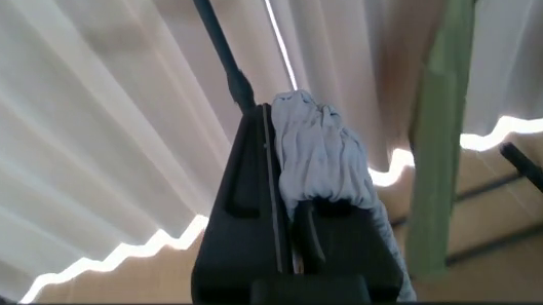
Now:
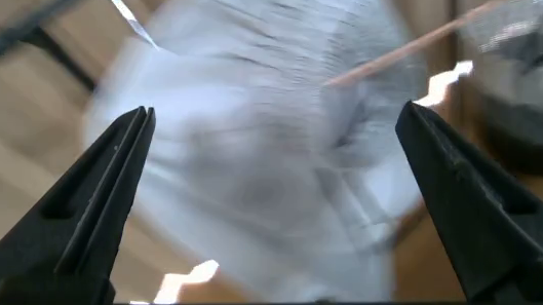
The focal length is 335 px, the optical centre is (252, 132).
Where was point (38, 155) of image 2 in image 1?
[108, 55]
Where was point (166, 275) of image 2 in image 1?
[195, 217]
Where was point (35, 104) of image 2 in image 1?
out of view
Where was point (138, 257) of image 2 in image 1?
[174, 190]
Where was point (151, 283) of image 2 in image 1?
[178, 220]
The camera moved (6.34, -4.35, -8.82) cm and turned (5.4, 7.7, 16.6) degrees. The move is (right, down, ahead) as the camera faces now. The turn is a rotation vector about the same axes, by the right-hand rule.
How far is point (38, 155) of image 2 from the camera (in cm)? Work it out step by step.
Match in image 1: (108, 55)
Lens distortion: small
With the camera's turn undone = (108, 55) rotated by (-5.4, -7.7, -16.6) degrees = (41, 136)
Disparity in y = 136 - 155 = -19 px
Pixels from centre = 136 - 132 = 4 px
Depth = (focal length * move down - pixels from centre * move ahead) / disparity = (335 * (-4.35) - 4 * (-8.82)) / (-19) = (-1457.25 - (-35.28)) / (-19) = -1421.97 / (-19) = 74.8 cm
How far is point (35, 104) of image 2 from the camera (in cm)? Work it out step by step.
Match in image 1: out of view, so can't triangulate
Depth by eye ≈ 67.4 cm
